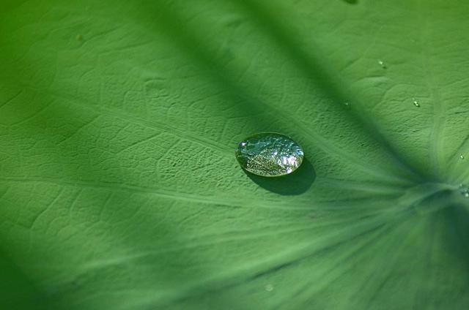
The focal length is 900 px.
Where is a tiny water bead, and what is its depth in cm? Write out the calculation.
Position in the image: (269, 154)
Edges: (235, 153), (303, 156)
Span in pixels = √((303 - 235)² + (156 - 153)²) = 68 px
True span ≈ 1.2 cm
Depth = focal length · true span / span in pixels = 900 · 1.2 / 68 = 15.9 cm
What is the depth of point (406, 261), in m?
0.15
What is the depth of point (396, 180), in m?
0.15
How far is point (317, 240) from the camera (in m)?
0.15
